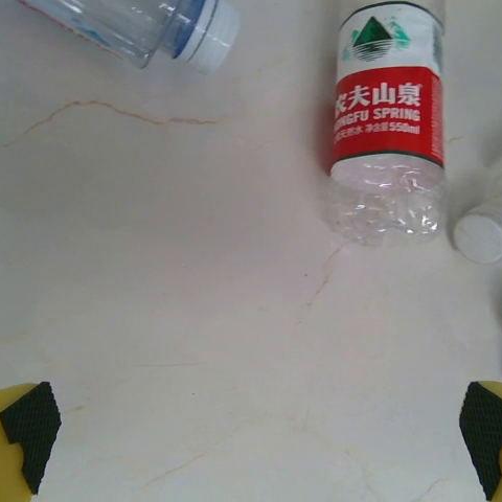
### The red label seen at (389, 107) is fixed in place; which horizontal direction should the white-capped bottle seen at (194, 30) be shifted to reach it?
right

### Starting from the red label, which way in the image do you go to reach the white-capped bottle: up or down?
up

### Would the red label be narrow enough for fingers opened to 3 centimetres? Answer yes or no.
no

